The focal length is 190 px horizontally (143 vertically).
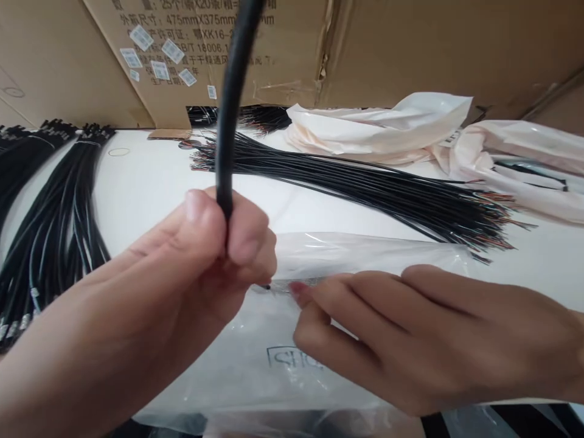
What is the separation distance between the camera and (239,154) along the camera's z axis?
14.14 inches

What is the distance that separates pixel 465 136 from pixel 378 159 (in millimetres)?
142

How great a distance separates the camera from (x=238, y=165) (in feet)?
1.153

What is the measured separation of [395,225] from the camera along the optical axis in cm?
31.0

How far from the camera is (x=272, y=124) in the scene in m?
0.468

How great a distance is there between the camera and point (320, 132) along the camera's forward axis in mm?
364

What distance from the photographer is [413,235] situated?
0.304 m

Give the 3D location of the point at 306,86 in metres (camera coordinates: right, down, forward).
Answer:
(0.026, -0.345, 0.385)

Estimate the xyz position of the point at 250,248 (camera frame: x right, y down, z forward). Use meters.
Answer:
(-0.014, 0.013, 0.062)

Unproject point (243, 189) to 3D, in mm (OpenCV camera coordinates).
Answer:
(-87, -70, 332)

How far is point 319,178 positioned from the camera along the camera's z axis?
1.124 ft

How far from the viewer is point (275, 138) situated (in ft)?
1.490

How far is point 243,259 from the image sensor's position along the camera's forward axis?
0.061 m

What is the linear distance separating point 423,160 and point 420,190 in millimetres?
169
